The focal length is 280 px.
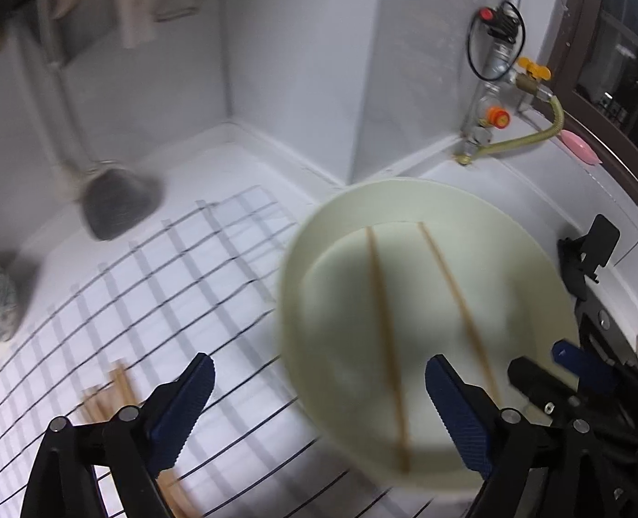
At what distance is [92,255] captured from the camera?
0.291m

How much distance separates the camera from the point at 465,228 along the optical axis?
300 millimetres

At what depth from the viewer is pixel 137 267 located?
26.9cm

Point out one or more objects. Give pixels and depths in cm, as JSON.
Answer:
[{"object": "metal ladle", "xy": [113, 201], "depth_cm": 27.4}, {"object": "hose", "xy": [524, 142], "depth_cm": 33.3}, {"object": "cream round basin", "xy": [417, 339], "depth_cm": 23.2}]

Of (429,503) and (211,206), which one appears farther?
(211,206)

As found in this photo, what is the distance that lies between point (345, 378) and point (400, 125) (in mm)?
280

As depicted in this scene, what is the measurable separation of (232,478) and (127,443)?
183 millimetres

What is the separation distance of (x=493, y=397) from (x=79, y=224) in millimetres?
567

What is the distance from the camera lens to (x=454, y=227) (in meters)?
0.306

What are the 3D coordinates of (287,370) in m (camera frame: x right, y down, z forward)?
(-0.019, 0.066, 0.159)

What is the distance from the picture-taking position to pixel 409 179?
276 mm

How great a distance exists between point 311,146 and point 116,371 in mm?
331

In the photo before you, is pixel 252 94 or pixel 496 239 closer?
pixel 496 239

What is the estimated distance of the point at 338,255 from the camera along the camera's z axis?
0.919 ft

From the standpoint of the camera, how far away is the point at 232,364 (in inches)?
9.11

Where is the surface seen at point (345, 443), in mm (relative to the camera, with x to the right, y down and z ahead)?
(20, 138, 179)

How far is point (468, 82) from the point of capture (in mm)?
332
